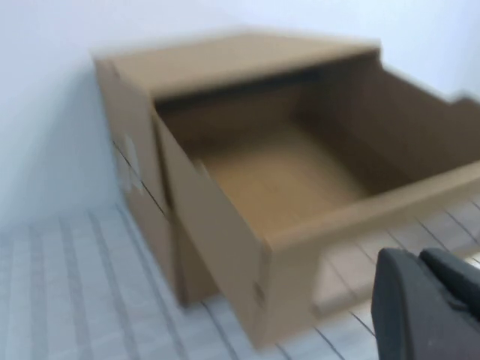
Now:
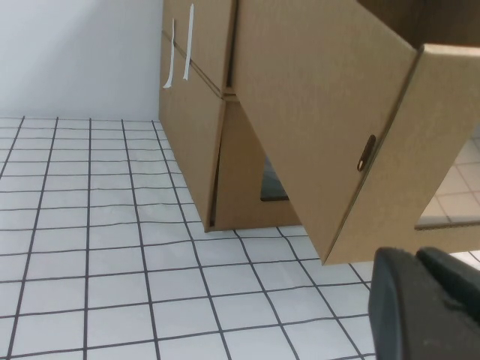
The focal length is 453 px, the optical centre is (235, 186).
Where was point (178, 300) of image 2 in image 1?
out of view
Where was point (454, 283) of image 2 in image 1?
on the gripper
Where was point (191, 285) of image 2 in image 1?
out of view
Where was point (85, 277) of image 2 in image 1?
out of view
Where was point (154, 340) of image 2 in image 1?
out of view
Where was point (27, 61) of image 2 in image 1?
out of view
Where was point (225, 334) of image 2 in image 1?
out of view
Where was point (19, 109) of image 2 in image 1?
out of view
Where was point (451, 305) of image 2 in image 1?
on the gripper
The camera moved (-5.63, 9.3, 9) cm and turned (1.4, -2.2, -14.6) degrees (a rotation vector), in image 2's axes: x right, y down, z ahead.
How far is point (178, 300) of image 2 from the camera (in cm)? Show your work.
Match in image 1: out of view, so can't triangulate
Estimated depth ≈ 35.9 cm
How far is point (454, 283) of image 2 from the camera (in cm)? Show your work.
Match in image 1: it moves with the camera, so can't triangulate
Estimated depth ≈ 9.5 cm
